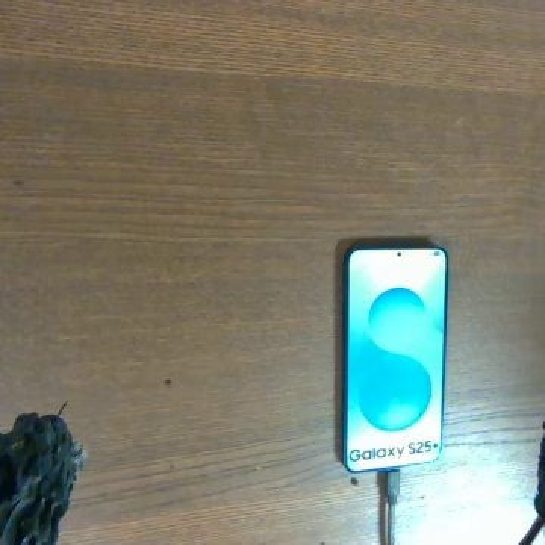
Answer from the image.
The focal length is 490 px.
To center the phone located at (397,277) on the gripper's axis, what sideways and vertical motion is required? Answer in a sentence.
The in-plane displacement from the gripper axis to the phone located at (397,277) amounts to 5.6 cm to the right and 7.9 cm down.
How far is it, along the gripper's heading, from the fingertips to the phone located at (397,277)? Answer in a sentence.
Ignoring sideways offset, the phone is ahead of the fingertips along the gripper's axis by 23.1 cm.
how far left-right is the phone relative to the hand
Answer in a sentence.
The lateral shift required before the jaws line up with the phone is 5.6 cm to the right.
